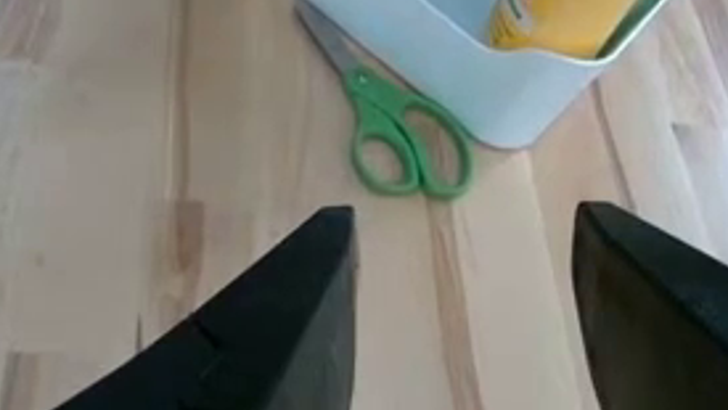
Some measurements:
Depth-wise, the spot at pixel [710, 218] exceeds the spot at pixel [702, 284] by 343 millimetres.
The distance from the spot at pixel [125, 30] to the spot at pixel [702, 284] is 351 millimetres.
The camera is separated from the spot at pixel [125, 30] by 393 millimetres.
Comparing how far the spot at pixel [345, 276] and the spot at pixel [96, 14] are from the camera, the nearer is the spot at pixel [345, 276].
